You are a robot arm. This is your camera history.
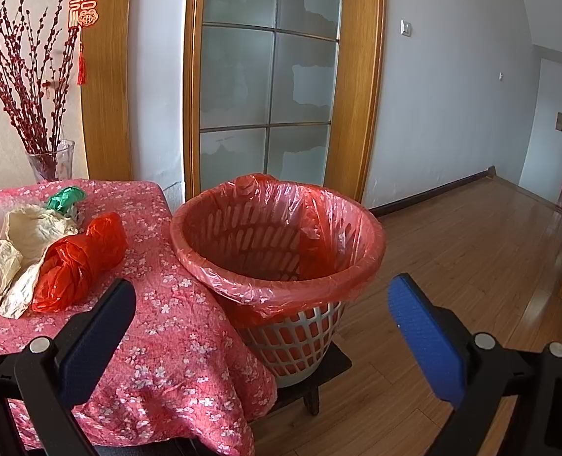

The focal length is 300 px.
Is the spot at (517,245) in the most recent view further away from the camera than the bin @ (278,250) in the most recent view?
Yes
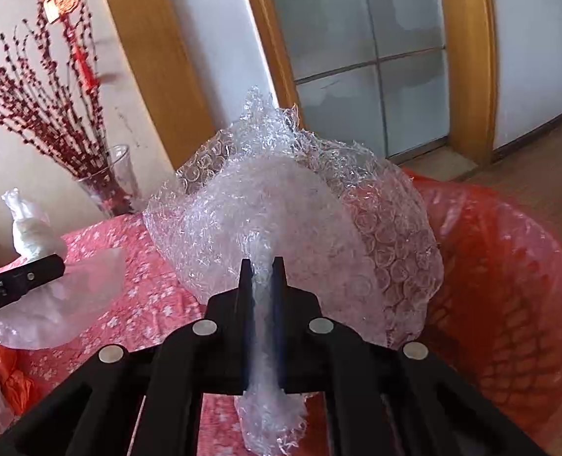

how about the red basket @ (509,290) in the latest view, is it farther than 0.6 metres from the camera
No
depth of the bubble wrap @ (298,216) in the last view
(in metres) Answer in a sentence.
It's roughly 0.138 metres from the lens.
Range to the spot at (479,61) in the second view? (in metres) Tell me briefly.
Approximately 0.991 metres.
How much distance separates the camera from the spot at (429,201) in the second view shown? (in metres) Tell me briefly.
Depth: 0.279 metres.
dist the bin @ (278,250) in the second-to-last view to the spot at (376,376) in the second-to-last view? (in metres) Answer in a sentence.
I get 0.717 metres.
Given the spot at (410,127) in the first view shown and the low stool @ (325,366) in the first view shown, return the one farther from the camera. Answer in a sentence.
The spot at (410,127) in the first view shown lies farther out.
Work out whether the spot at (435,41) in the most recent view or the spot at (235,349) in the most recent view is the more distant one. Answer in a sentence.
The spot at (435,41) in the most recent view is further.
